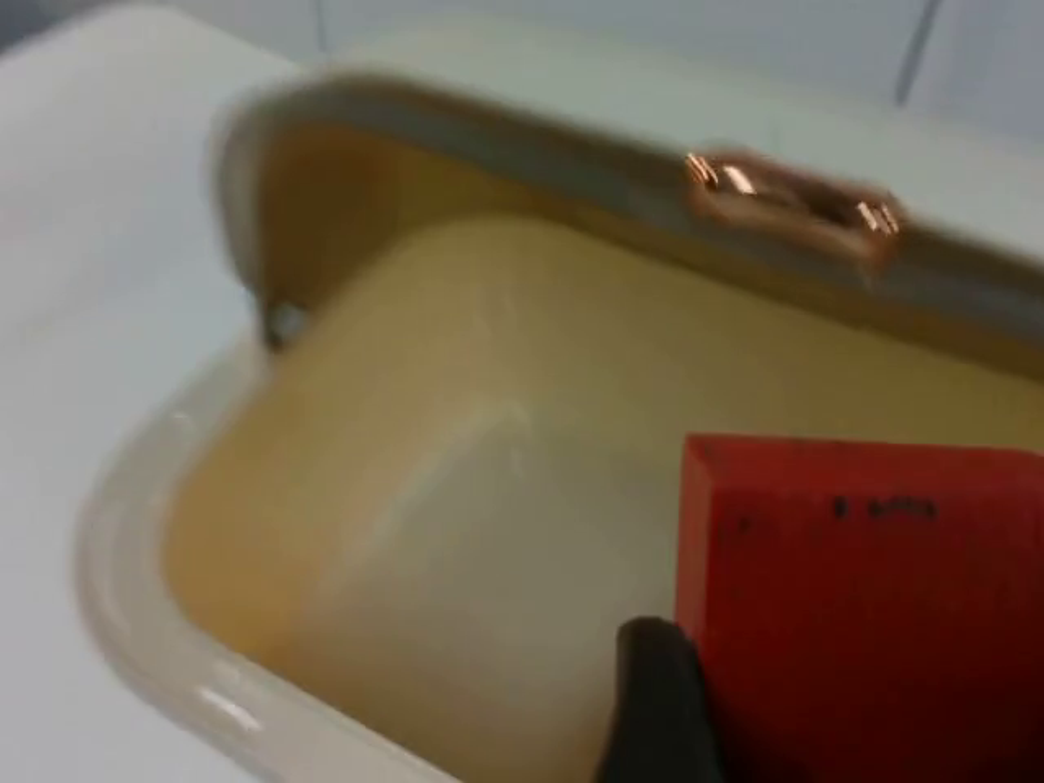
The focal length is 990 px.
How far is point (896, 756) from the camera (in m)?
0.108
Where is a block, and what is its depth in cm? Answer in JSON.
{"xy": [865, 606], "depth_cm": 10.3}
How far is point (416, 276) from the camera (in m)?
0.411
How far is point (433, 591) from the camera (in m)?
0.436
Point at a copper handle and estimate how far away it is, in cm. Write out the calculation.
Location: (795, 194)
Endpoints: (685, 167), (898, 240)
Size in pixels = sqrt((898 - 685)^2 + (240 - 167)^2) = 225 px
True size: about 5.1 cm
Depth = focal length * true size / size in pixels = 990 * 5.1 / 225 = 22.4 cm
